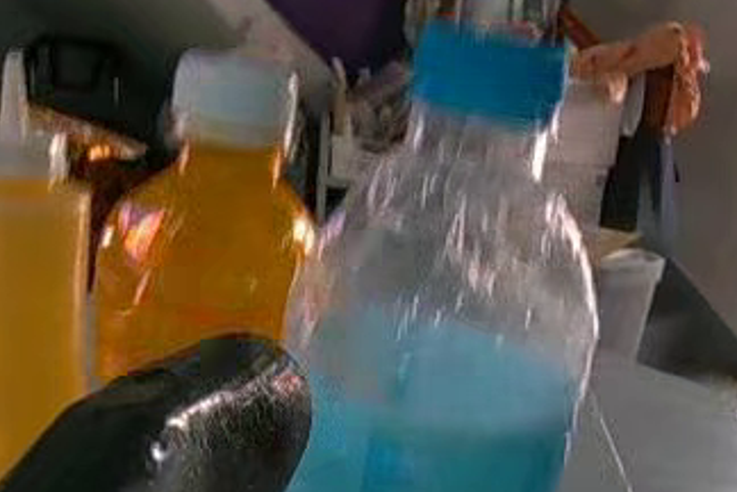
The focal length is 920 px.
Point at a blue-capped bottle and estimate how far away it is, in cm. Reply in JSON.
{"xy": [442, 315], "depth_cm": 16.7}
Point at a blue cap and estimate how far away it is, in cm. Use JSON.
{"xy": [483, 76], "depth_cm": 17.0}
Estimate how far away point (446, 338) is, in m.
0.166
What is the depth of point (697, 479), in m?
0.521
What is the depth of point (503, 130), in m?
0.172
